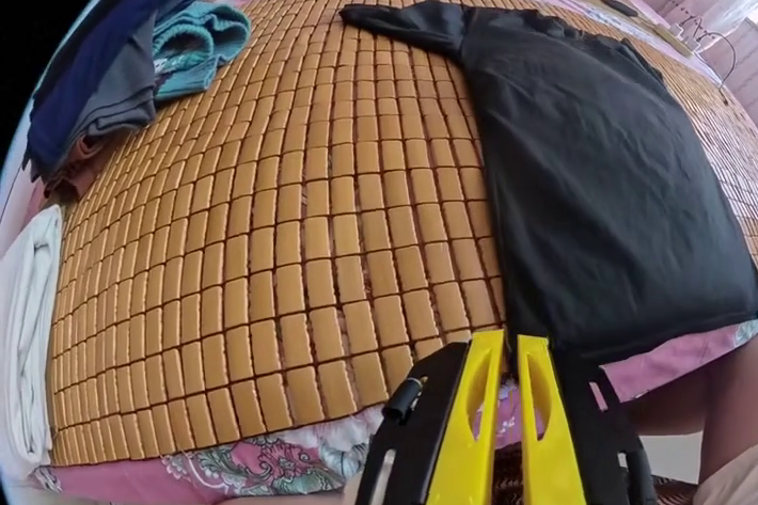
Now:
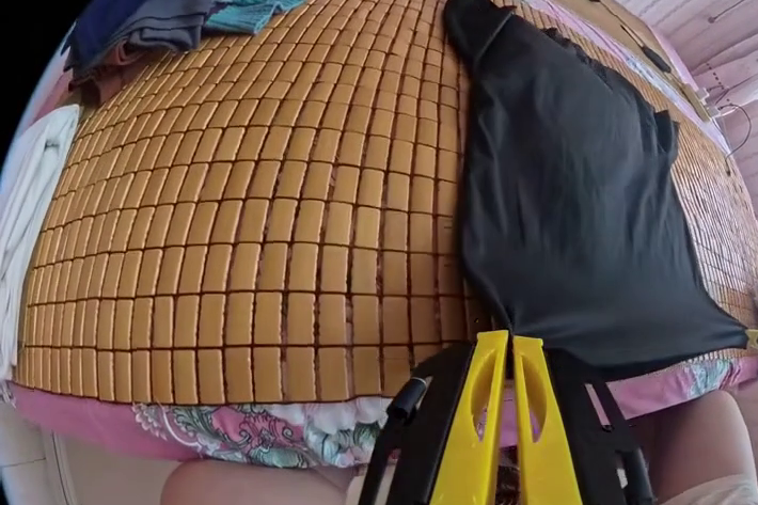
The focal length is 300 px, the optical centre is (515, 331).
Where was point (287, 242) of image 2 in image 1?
[271, 269]
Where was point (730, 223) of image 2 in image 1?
[740, 152]
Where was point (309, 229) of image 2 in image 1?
[288, 251]
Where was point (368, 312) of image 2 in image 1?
[361, 319]
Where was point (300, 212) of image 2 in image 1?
[278, 238]
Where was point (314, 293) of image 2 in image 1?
[304, 312]
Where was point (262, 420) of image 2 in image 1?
[277, 449]
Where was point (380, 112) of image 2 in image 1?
[339, 122]
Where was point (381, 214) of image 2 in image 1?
[358, 218]
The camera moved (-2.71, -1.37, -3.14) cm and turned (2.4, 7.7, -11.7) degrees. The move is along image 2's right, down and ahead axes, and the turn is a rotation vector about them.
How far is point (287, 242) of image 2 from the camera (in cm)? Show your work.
Same point in image 1: (271, 269)
Lens distortion: too large to triangulate
Depth ≈ 22.1 cm
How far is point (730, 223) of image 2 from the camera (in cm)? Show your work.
Same point in image 1: (740, 152)
Lens distortion: too large to triangulate
Depth ≈ 84.9 cm
